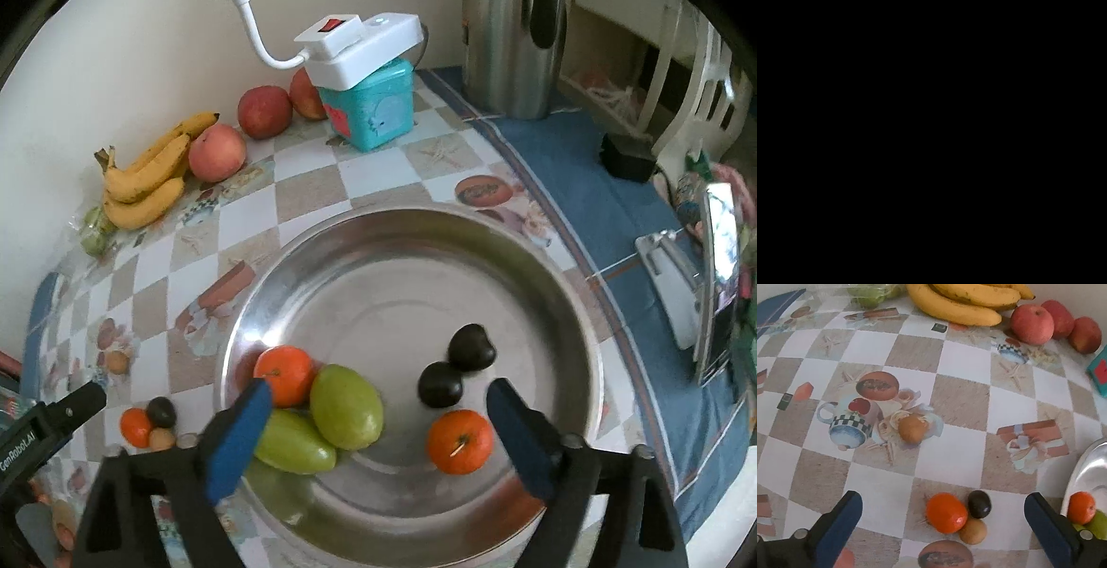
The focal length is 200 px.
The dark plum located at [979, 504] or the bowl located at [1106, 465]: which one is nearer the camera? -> the dark plum
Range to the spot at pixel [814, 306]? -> roughly 0.288 metres
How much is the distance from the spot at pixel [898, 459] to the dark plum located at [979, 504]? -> roughly 0.087 metres
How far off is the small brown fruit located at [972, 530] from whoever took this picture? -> roughly 0.144 metres
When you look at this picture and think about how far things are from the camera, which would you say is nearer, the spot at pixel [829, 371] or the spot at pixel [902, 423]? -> the spot at pixel [902, 423]
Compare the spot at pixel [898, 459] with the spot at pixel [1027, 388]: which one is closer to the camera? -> the spot at pixel [898, 459]
